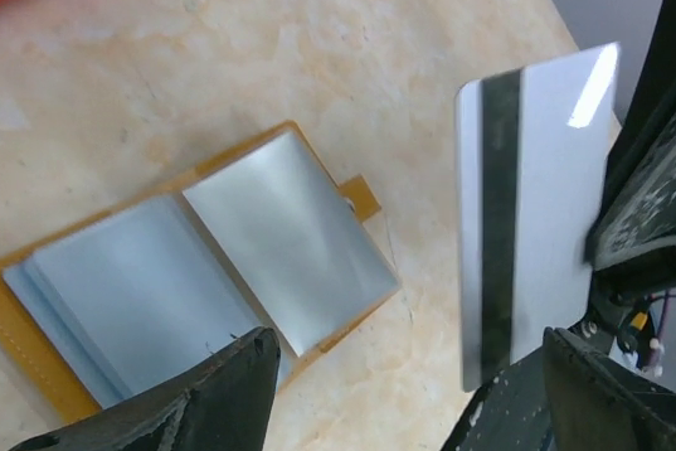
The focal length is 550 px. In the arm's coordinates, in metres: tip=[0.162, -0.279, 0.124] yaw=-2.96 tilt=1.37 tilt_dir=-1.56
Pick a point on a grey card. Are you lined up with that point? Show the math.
Grey card: at (525, 208)
Going straight down, the gripper lands at: (231, 405)
Error right in the picture ≈ 0.006 m
Error up in the picture ≈ 0.027 m
Picture right, in the arm's axes = (cos(yaw), sin(yaw)) = (cos(-2.96), sin(-2.96)) = (-0.984, -0.181)
Picture up, in the arm's axes = (-sin(yaw), cos(yaw)) = (0.181, -0.984)
Move = error right × picture right + error up × picture up = 0.006 × (-0.984, -0.181) + 0.027 × (0.181, -0.984) = (-0.001, -0.028) m
Goal = tip + move = (0.162, -0.279) + (-0.001, -0.028) = (0.161, -0.307) m
Distance to move = √((-0.001)² + (-0.028)²) = 0.028 m
Lined up (within 0.02 m)? 0.028 ≥ 0.02, so no
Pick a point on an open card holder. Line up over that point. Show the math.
Open card holder: at (179, 271)
Going straight down, the gripper lands at: (231, 405)
Error right in the picture ≈ -0.036 m
Error up in the picture ≈ 0.047 m
Picture right, in the arm's axes = (cos(yaw), sin(yaw)) = (cos(-2.96), sin(-2.96)) = (-0.984, -0.181)
Picture up, in the arm's axes = (-sin(yaw), cos(yaw)) = (0.181, -0.984)
Move = error right × picture right + error up × picture up = -0.036 × (-0.984, -0.181) + 0.047 × (0.181, -0.984) = (0.044, -0.040) m
Goal = tip + move = (0.162, -0.279) + (0.044, -0.040) = (0.206, -0.319) m
Distance to move = √(0.044² + (-0.040)²) = 0.059 m
Lined up to begin with (within 0.02 m)? 0.059 ≥ 0.02, so no
